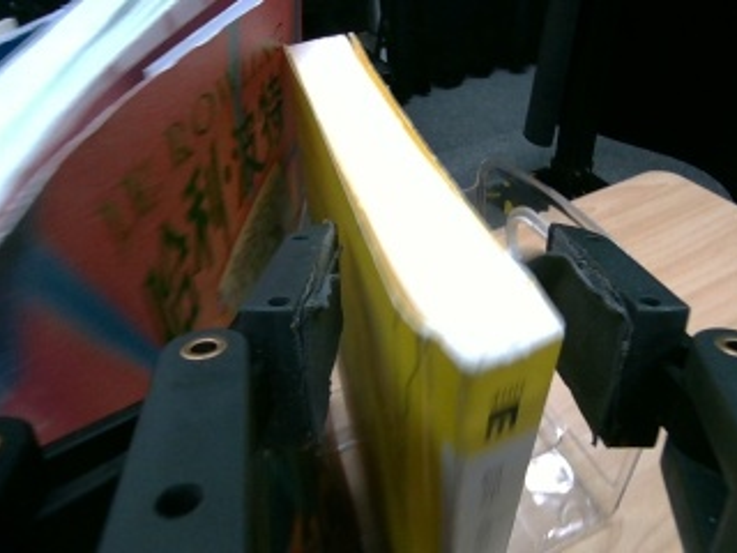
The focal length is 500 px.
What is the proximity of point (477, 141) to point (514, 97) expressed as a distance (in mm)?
441

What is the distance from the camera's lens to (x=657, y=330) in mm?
71

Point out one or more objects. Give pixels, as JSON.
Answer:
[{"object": "red book", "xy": [162, 220]}, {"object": "yellow book", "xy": [429, 286]}]

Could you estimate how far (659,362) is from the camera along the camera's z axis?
0.242 feet

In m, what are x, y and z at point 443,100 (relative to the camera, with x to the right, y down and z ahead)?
(0.346, -0.809, 2.270)

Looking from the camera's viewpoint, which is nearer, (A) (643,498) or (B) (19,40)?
(B) (19,40)

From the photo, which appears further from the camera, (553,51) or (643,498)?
(553,51)

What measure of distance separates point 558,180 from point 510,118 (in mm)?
685

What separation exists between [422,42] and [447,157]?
0.647 m

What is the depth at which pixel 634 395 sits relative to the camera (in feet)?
0.250

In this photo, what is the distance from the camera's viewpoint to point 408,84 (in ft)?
7.419

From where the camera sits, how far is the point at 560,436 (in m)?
0.284

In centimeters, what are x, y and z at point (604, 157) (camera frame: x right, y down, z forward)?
(81.3, -40.9, 165.6)

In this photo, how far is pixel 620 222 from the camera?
0.427 m

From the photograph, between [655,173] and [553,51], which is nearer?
[655,173]

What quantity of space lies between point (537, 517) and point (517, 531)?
1.4cm

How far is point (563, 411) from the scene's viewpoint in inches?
11.64

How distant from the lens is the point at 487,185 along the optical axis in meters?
0.257
